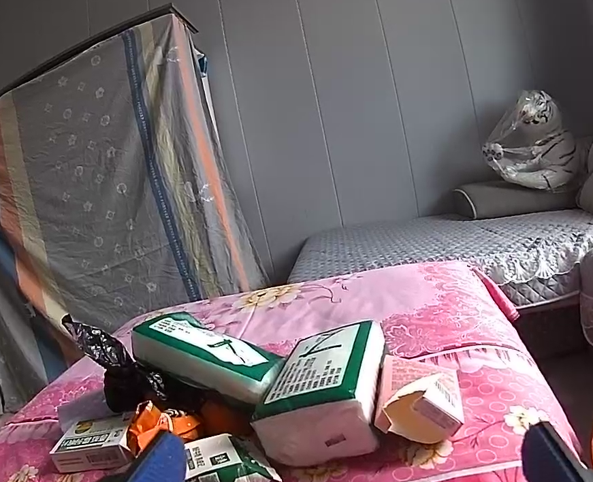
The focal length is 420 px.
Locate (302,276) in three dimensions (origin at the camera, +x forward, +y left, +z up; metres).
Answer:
(1.362, -0.020, -0.114)

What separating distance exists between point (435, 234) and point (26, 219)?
1848 mm

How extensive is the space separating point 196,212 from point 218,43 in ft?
3.298

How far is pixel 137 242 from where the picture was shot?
167.4cm

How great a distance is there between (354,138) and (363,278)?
1.473 meters

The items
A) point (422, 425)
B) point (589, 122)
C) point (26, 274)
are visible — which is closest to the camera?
point (422, 425)

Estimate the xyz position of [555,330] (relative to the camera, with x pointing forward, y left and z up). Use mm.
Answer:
(1125, -821, -261)

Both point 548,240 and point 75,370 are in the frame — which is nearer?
point 75,370

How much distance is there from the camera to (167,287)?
66.55 inches

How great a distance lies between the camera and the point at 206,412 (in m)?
0.361

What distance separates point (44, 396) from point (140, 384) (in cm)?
28.9

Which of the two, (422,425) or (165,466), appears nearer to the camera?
(165,466)

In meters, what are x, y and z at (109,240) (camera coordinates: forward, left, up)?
(1.680, 0.803, 0.028)

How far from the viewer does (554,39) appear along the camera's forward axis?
1.867 meters

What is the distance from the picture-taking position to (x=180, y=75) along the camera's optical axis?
1.566m

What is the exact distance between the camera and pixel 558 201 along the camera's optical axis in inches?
67.19

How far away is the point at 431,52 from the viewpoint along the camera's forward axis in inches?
77.13

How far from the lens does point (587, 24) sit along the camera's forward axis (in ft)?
5.977

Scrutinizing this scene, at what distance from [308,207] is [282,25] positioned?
98.7 centimetres

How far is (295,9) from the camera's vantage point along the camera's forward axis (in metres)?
1.969

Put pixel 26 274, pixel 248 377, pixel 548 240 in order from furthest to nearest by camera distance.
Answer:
pixel 26 274
pixel 548 240
pixel 248 377

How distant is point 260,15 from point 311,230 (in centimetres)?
119.3
